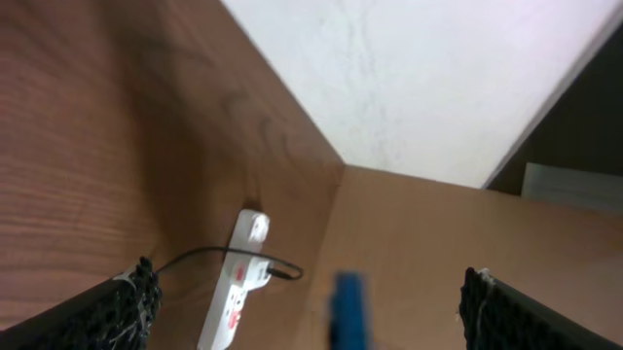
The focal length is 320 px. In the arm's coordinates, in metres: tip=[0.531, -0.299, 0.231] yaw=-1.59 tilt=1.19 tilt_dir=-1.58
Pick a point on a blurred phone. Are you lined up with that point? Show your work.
Blurred phone: pixel (348, 306)
Going straight down, the gripper lands: left of the image
Gap right in the image ~ -0.011 m (measured parallel to the ground, though from here the point appears right of the landing spot)
Gap up in the image ~ 0.010 m
Image right, in the arm's axes = (cos(yaw), sin(yaw)) = (cos(-1.59), sin(-1.59)) = (-0.019, -1.000)
Image up, in the arm's axes = (-sin(yaw), cos(yaw)) = (1.000, -0.019)
Move = gap right * image right + gap up * image up = -0.011 * (-0.019, -1.000) + 0.010 * (1.000, -0.019) = (0.010, 0.011) m
New position = tip + move = (0.531, -0.299) + (0.010, 0.011) = (0.541, -0.288) m
Distance to move = sqrt(0.010**2 + 0.011**2) = 0.015 m
Lined up (within 0.02 m)? 0.015 < 0.02, so yes
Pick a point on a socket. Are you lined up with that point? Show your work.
Socket: pixel (238, 283)
Going straight down, the gripper lands: left of the image
Gap right in the image ~ 0.196 m
Gap up in the image ~ -0.246 m
Image right, in the arm's axes = (cos(yaw), sin(yaw)) = (cos(-1.59), sin(-1.59)) = (-0.019, -1.000)
Image up, in the arm's axes = (-sin(yaw), cos(yaw)) = (1.000, -0.019)
Move = gap right * image right + gap up * image up = 0.196 * (-0.019, -1.000) + (-0.246) * (1.000, -0.019) = (-0.250, -0.191) m
New position = tip + move = (0.531, -0.299) + (-0.250, -0.191) = (0.281, -0.490) m
Distance to move = sqrt((-0.250)**2 + (-0.191)**2) = 0.315 m
Lined up (within 0.02 m)? 0.315 >= 0.02, so no
